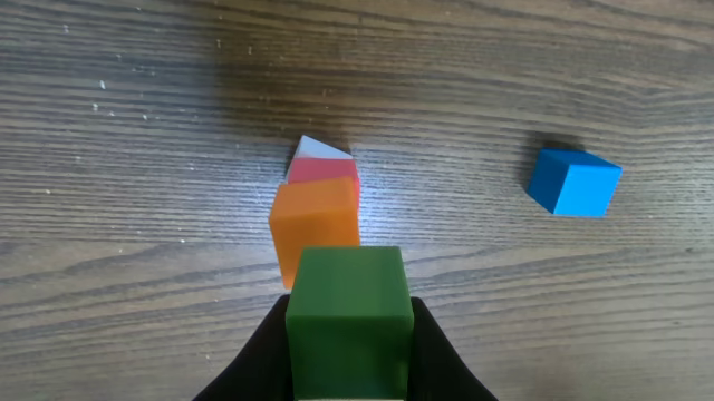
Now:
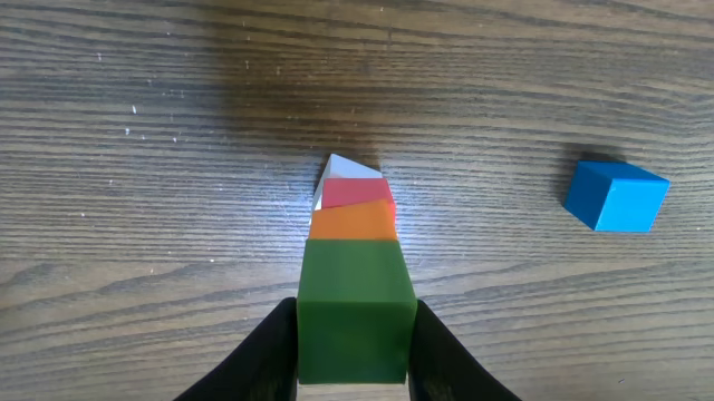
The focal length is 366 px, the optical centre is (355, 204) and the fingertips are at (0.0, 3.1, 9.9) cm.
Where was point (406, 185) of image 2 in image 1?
[376, 168]
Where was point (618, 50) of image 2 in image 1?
[577, 43]
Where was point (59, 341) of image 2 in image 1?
[22, 323]
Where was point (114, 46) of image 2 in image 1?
[82, 18]
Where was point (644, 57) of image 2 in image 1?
[600, 50]
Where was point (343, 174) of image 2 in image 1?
[313, 155]
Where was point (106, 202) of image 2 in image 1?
[73, 179]
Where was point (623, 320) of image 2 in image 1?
[582, 304]
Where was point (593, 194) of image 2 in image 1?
[552, 180]
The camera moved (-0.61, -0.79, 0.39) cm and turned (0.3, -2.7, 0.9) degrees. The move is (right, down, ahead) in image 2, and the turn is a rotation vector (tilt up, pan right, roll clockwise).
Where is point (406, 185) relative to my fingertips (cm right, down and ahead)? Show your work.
In image 1: (376, 168)
Lens distortion: small
Corrected for the turn = (376, 168) rotated by (-0.3, 2.7, -0.9) degrees = (393, 169)
Shift in y = 169 − 185 = -16 px
Pixels from centre = 169 − 204 = -35 px
Depth = (focal length × move down − pixels from centre × move ahead) ÷ shift = (366 × (-0.79) − (-35) × 0.39) ÷ (-16) = (-289.14 − (-13.65)) ÷ (-16) = -275.49 ÷ (-16) = 17.2 cm
Right of the camera = (x − centre x) × depth ÷ focal length = (406 − 355) × 17.2 ÷ 366 = 2.4 cm
Down from the camera = (y − centre y) × depth ÷ focal length = (185 − 204) × 17.2 ÷ 366 = -0.9 cm
Offset = (right, down, depth) − fingertips = (2.4, -0.9, 17.2) − (0.0, 3.1, 9.9) = (2.4, -4.0, 7.3) cm
Would closing now pinch that exact spot? no
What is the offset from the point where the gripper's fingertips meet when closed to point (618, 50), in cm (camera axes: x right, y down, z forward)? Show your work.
In image 1: (577, 43)
Lens distortion: small
Corrected for the turn = (577, 43) rotated by (-0.3, 2.7, -0.9) degrees = (598, 37)
Shift in x = 598 − 618 = -20 px
Pixels from centre = 598 − 355 = 243 px
Depth = (focal length × move right − pixels from centre × move ahead) ÷ shift = (366 × (-0.61) − 243 × 0.39) ÷ (-20) = (-223.26 − 94.77) ÷ (-20) = -318.03 ÷ (-20) = 15.9 cm
Right of the camera ≈ 11.6 cm
Down from the camera ≈ -6.8 cm
Offset = (right, down, depth) − fingertips = (11.6, -6.8, 15.9) − (0.0, 3.1, 9.9) = (11.6, -9.9, 6.0) cm
Would closing now pinch that exact spot? no
